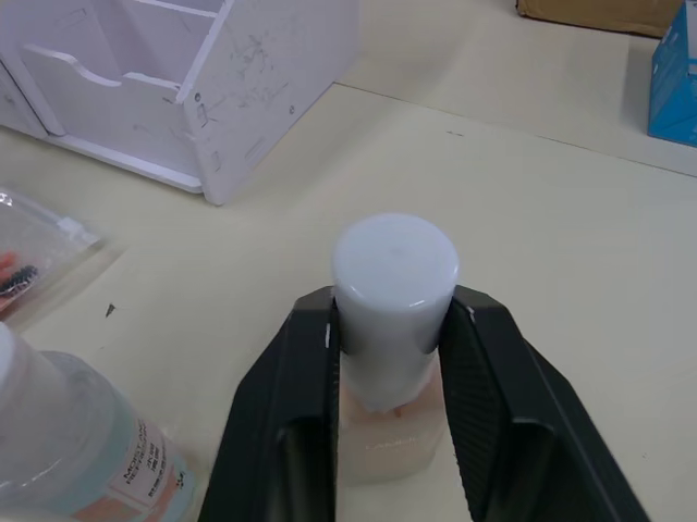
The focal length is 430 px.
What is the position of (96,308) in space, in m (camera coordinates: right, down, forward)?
(-0.119, 0.025, 0.201)

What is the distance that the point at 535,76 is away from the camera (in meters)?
0.34

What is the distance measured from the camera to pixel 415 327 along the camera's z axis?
0.262 ft

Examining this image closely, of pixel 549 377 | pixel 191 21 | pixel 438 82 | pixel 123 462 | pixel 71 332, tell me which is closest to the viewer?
pixel 549 377

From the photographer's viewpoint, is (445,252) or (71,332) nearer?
(445,252)

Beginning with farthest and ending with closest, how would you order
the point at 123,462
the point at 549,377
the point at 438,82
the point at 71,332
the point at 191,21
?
the point at 438,82 > the point at 191,21 > the point at 71,332 > the point at 123,462 > the point at 549,377

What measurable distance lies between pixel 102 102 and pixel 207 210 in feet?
0.25

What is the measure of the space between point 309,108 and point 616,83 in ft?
0.78

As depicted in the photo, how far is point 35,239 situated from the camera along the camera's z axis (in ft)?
0.73

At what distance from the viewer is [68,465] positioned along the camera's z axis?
9.0 cm

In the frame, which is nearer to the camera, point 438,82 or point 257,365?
point 257,365

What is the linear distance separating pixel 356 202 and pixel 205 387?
128mm

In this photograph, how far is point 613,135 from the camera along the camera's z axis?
28.6 centimetres

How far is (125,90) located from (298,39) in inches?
4.15

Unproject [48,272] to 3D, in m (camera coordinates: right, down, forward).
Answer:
(-0.150, 0.009, 0.213)

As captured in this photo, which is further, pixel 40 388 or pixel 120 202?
pixel 120 202

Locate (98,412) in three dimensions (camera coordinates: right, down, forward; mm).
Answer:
(-55, 35, 94)

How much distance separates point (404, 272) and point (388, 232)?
0.033 feet

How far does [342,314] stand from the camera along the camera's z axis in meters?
0.08

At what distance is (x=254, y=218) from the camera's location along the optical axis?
0.24m

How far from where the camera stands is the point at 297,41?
25.6 cm

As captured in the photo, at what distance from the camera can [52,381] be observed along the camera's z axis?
0.269 ft

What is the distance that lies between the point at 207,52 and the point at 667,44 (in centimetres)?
32.6
